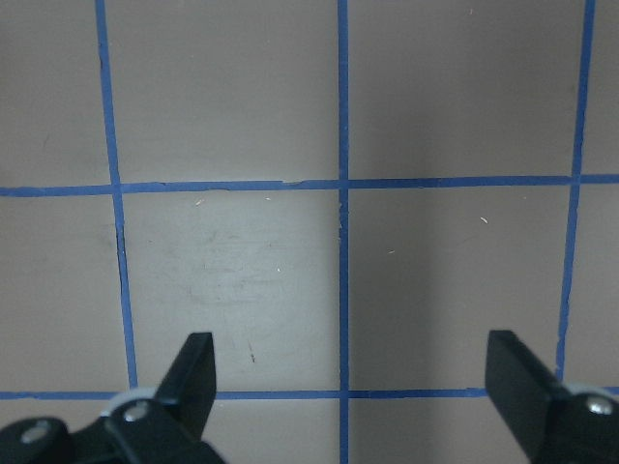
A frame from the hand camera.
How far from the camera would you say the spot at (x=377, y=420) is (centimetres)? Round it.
52 cm.
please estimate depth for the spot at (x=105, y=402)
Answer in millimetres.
Estimated at 522 mm.
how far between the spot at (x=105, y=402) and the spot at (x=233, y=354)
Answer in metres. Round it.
My estimate is 0.16 m.
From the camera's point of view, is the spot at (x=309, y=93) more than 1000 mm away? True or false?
false
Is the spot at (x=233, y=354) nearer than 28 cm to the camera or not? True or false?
false
